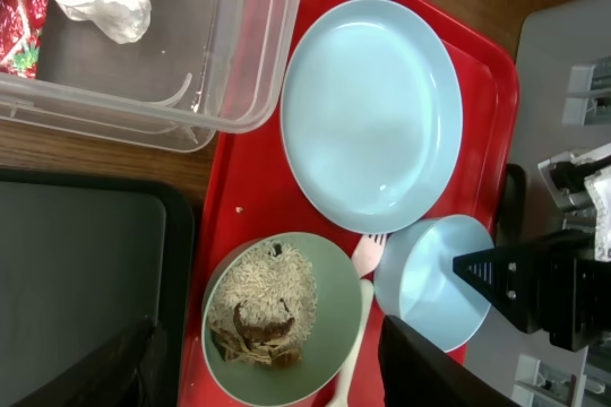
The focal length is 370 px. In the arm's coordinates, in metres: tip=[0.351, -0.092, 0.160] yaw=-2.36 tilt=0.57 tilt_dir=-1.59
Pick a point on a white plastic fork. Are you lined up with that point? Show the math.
White plastic fork: pixel (370, 247)
Where the gripper would land: (168, 240)
Offset right in the image ≈ 0.169 m
Offset up in the image ≈ -0.017 m
Image right, in the arm's axes = (cos(yaw), sin(yaw)) = (cos(-2.36), sin(-2.36)) = (-0.710, -0.704)
Image up, in the arm's axes = (-sin(yaw), cos(yaw)) = (0.704, -0.710)
Move = offset right × image right + offset up × image up = 0.169 × (-0.710, -0.704) + (-0.017) × (0.704, -0.710) = (-0.132, -0.107) m
New position = tip + move = (0.351, -0.092) + (-0.132, -0.107) = (0.219, -0.199) m
Distance to move = √((-0.132)² + (-0.107)²) = 0.170 m
Lined up (within 0.02 m)? 0.170 ≥ 0.02, so no
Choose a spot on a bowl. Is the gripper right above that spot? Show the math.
Bowl: pixel (257, 384)
Where the gripper would land: (168, 240)
Offset right in the image ≈ 0.055 m
Offset up in the image ≈ -0.101 m
Image right, in the arm's axes = (cos(yaw), sin(yaw)) = (cos(-2.36), sin(-2.36)) = (-0.710, -0.704)
Image up, in the arm's axes = (-sin(yaw), cos(yaw)) = (0.704, -0.710)
Move = offset right × image right + offset up × image up = 0.055 × (-0.710, -0.704) + (-0.101) × (0.704, -0.710) = (-0.110, 0.033) m
New position = tip + move = (0.351, -0.092) + (-0.110, 0.033) = (0.241, -0.059) m
Distance to move = √((-0.110)² + 0.033²) = 0.115 m
Lined up (within 0.02 m)? 0.115 ≥ 0.02, so no
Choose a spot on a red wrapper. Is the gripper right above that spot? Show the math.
Red wrapper: pixel (6, 22)
Where the gripper would land: (168, 240)
Offset right in the image ≈ -0.082 m
Offset up in the image ≈ 0.120 m
Image right, in the arm's axes = (cos(yaw), sin(yaw)) = (cos(-2.36), sin(-2.36)) = (-0.710, -0.704)
Image up, in the arm's axes = (-sin(yaw), cos(yaw)) = (0.704, -0.710)
Move = offset right × image right + offset up × image up = -0.082 × (-0.710, -0.704) + 0.120 × (0.704, -0.710) = (0.143, -0.027) m
New position = tip + move = (0.351, -0.092) + (0.143, -0.027) = (0.494, -0.119) m
Distance to move = √(0.143² + (-0.027)²) = 0.146 m
Lined up (within 0.02 m)? 0.146 ≥ 0.02, so no
